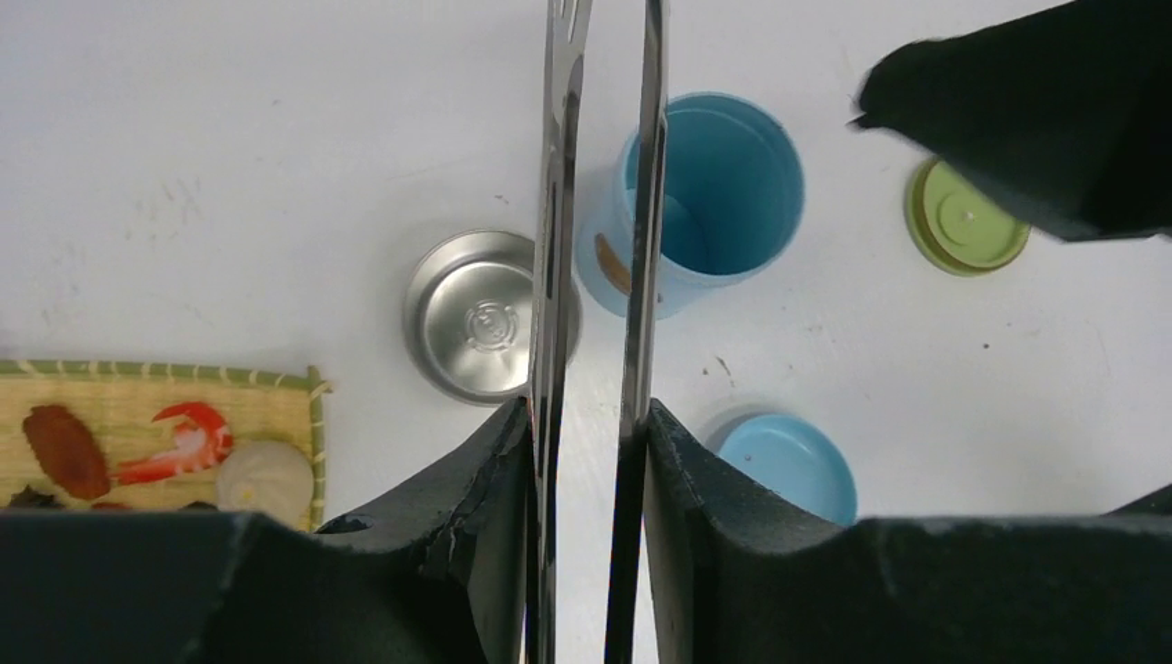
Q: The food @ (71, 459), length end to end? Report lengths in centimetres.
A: I make the food @ (71, 459) about 6.5 cm.
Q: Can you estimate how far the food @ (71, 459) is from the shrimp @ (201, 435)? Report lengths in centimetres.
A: About 7.4 cm.
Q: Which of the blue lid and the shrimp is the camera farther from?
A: The blue lid lies farther out.
